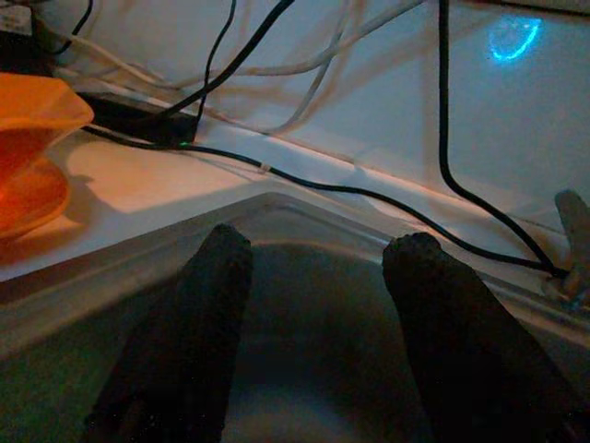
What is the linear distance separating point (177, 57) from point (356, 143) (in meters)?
0.236

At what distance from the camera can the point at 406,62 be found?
1.069 feet

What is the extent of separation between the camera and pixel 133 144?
387 mm

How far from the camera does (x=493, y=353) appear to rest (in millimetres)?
62

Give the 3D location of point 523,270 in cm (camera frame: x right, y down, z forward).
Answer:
(19.0, 4.4, 31.1)

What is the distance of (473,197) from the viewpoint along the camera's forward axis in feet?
0.922

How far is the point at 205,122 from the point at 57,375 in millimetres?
337

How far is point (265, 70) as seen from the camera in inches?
13.66

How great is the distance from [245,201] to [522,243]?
238 millimetres

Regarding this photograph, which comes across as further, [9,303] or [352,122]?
[352,122]

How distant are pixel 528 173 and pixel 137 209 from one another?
31.1 cm

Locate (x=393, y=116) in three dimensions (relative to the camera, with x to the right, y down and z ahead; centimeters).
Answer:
(9.1, -9.5, 34.9)

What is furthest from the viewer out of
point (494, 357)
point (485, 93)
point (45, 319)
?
point (485, 93)

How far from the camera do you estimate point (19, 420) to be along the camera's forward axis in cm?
14.3

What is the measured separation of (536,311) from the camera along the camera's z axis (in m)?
0.262

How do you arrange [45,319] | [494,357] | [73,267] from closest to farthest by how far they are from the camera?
1. [494,357]
2. [45,319]
3. [73,267]

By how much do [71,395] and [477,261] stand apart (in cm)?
29.6

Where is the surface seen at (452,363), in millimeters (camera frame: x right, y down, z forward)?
(30, 28, 71)

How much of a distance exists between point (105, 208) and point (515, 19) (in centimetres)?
33.2

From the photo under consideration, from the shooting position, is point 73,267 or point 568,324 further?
point 568,324

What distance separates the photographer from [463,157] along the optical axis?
0.329 meters

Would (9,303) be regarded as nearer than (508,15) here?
Yes

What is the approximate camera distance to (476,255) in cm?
32.2
